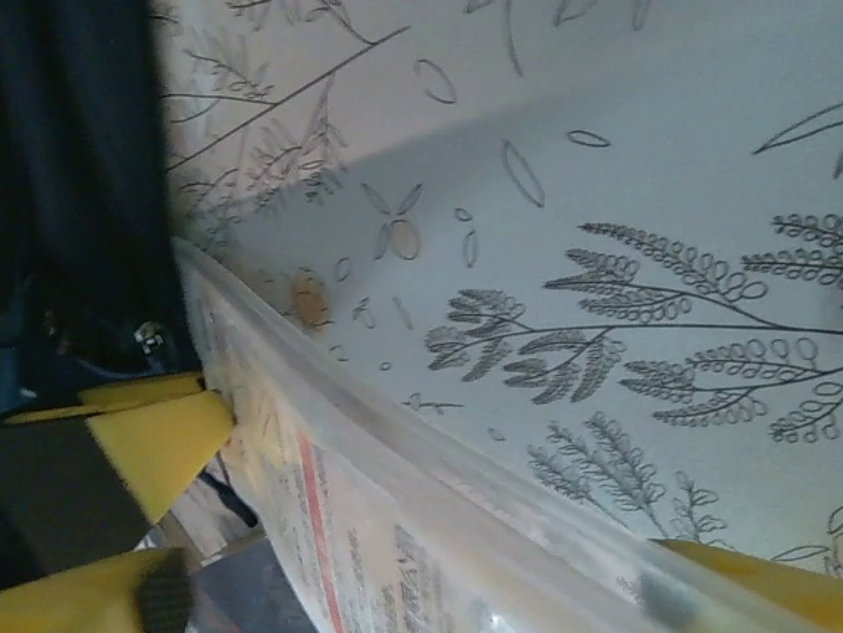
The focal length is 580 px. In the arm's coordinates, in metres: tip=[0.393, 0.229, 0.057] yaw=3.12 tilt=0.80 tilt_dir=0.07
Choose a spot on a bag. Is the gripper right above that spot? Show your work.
Bag: pixel (38, 147)
Where the gripper would land: (560, 452)
Gap right in the picture ~ -0.177 m
Gap up in the picture ~ 0.047 m
Picture right, in the arm's axes = (cos(yaw), sin(yaw)) = (cos(3.12), sin(3.12)) = (-1.000, 0.022)
Picture up, in the arm's axes = (-sin(yaw), cos(yaw)) = (-0.022, -1.000)
Move = gap right * picture right + gap up * picture up = -0.177 * (-1.000, 0.022) + 0.047 * (-0.022, -1.000) = (0.176, -0.051) m
Goal = tip + move = (0.393, 0.229) + (0.176, -0.051) = (0.569, 0.178) m
Distance to move = sqrt(0.176**2 + (-0.051)**2) = 0.183 m
Lined up (within 0.02 m)? 0.183 >= 0.02, so no
